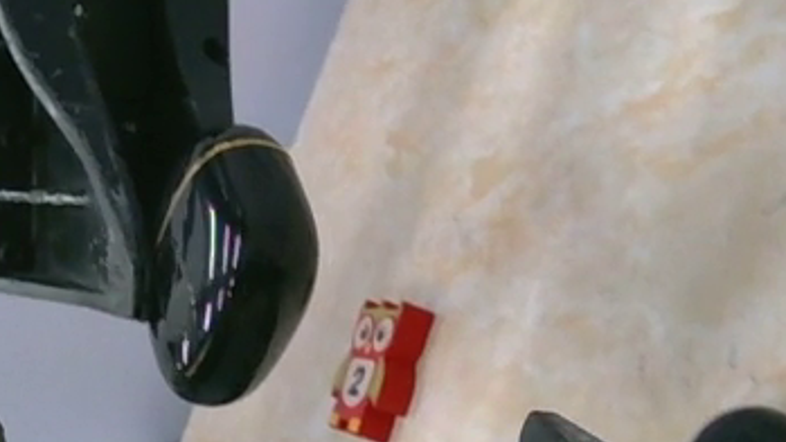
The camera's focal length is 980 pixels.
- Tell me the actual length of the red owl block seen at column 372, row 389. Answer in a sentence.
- Taking its longest dimension, the red owl block seen at column 372, row 389 measures about 2.6 inches.
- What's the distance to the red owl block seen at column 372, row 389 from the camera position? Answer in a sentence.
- The distance from the camera to the red owl block seen at column 372, row 389 is 18.7 inches.
